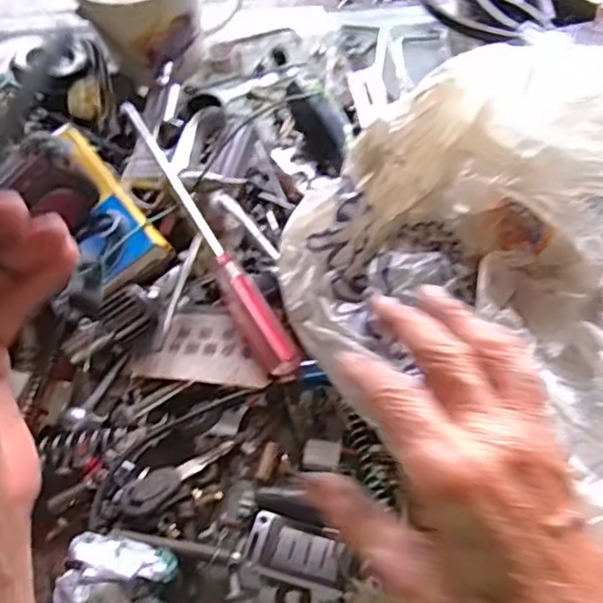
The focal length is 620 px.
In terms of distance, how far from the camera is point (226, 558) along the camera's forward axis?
327 millimetres

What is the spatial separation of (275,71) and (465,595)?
459 millimetres

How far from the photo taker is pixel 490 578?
19.2 cm

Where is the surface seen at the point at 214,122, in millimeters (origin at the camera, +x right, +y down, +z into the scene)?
(-62, -130, 471)

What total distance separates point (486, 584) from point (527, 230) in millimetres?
230

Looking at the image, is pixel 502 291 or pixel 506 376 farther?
pixel 502 291

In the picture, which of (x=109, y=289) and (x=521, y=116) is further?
(x=109, y=289)

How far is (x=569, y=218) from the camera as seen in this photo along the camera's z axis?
346 millimetres

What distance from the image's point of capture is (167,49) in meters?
0.51

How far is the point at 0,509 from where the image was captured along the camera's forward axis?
0.24 meters

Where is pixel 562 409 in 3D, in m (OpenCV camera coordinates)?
(0.134, 0.056, 0.307)

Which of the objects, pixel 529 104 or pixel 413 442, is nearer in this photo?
pixel 413 442

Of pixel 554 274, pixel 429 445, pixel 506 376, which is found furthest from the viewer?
pixel 554 274

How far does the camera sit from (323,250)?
375 mm

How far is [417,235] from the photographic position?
0.38 metres

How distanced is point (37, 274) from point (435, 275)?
0.671 feet

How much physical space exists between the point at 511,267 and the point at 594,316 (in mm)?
54

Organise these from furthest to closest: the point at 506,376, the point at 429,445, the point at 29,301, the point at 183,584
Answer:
the point at 183,584 → the point at 29,301 → the point at 506,376 → the point at 429,445

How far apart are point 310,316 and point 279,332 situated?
2.4cm

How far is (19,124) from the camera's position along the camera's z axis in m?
0.52

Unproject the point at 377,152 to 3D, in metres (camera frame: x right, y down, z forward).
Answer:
(0.047, -0.089, 0.384)

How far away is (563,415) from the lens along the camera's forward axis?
305mm

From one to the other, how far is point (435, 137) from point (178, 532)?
273 mm
